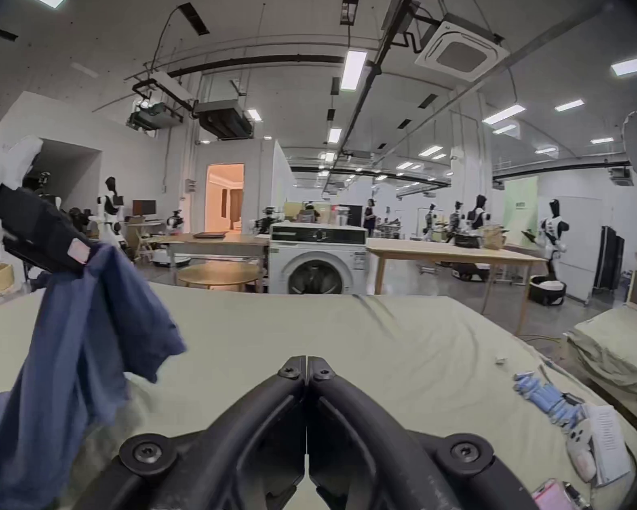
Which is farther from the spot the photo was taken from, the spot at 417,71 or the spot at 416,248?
Looks like the spot at 417,71.
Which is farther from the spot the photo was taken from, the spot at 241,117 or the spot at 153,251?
Looks like the spot at 241,117.
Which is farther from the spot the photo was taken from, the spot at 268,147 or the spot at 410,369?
Looks like the spot at 268,147.
